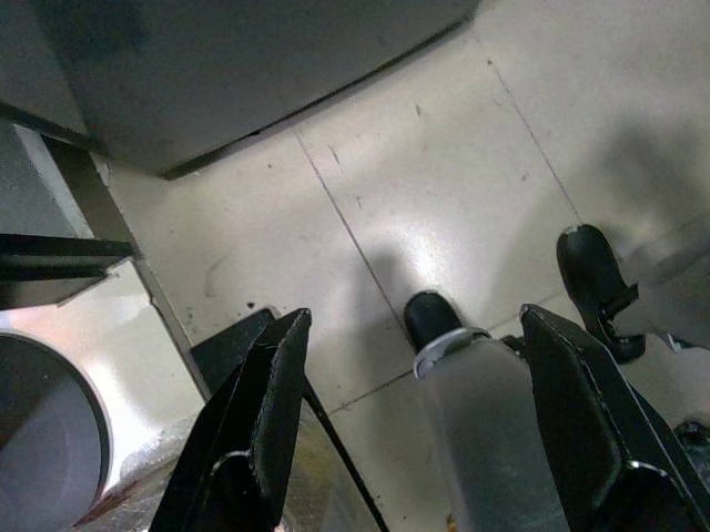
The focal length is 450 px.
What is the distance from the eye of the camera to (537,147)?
0.637 metres

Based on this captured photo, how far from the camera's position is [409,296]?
660mm

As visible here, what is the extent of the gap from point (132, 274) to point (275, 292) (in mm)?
205

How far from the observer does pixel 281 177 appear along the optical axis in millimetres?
663

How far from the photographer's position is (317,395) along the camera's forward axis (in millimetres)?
675

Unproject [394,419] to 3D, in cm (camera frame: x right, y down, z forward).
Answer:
(5.2, 22.4, 66.3)

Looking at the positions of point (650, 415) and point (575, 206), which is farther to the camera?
point (575, 206)

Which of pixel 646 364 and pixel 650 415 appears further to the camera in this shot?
pixel 646 364

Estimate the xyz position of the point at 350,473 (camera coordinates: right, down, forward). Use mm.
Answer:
(-14, 315, 685)

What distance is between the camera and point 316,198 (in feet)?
2.171

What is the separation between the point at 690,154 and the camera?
62.2 centimetres

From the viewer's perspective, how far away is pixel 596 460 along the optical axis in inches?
2.88

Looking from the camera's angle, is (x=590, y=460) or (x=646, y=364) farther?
(x=646, y=364)

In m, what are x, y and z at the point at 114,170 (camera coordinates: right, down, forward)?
(-0.368, -0.147, 0.675)

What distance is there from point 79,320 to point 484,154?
0.631 meters

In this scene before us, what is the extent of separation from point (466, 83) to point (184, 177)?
17.12 inches

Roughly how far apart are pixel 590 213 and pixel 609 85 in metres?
0.180

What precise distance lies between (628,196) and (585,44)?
223mm

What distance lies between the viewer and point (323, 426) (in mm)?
680

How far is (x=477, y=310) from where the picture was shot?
2.148 ft

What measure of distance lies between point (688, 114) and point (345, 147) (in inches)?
18.87
